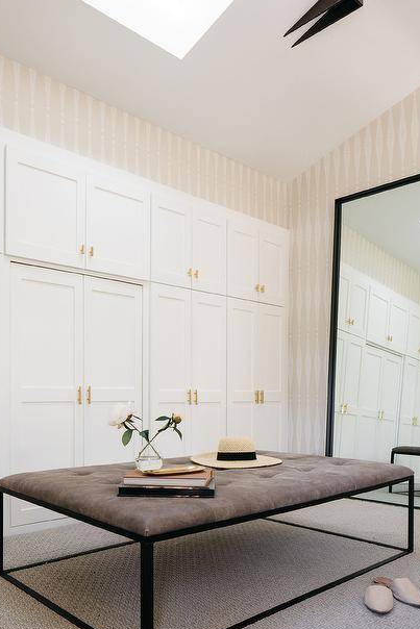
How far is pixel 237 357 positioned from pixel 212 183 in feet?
4.31

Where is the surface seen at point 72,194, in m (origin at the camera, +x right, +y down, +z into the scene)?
(-0.80, -0.70, 3.48)

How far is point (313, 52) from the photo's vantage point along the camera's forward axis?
383 cm

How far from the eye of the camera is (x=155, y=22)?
11.3ft

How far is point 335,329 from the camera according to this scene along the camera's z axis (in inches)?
181

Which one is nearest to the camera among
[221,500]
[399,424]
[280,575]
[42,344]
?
[221,500]

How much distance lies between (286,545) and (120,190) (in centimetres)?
226

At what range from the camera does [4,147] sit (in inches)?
125

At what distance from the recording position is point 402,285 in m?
4.18

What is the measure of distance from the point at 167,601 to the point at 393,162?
3.54m

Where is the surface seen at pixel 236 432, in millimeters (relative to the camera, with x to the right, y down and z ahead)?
(192, 871, 4422)

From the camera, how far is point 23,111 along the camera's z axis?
3.35m

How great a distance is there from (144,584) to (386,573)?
1260 mm

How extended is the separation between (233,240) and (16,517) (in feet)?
8.01

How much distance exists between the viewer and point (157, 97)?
12.7 feet

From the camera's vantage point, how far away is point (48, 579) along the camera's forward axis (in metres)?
2.34

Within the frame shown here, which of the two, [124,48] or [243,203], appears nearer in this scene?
[124,48]

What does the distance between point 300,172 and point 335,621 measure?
382 centimetres

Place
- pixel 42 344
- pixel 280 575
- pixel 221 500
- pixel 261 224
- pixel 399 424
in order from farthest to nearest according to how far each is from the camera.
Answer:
pixel 261 224, pixel 399 424, pixel 42 344, pixel 280 575, pixel 221 500

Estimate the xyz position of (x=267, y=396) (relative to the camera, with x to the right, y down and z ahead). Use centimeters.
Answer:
(45, 65, 473)

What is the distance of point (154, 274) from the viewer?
3901 mm

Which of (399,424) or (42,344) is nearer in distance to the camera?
(42,344)

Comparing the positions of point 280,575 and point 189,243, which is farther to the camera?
point 189,243
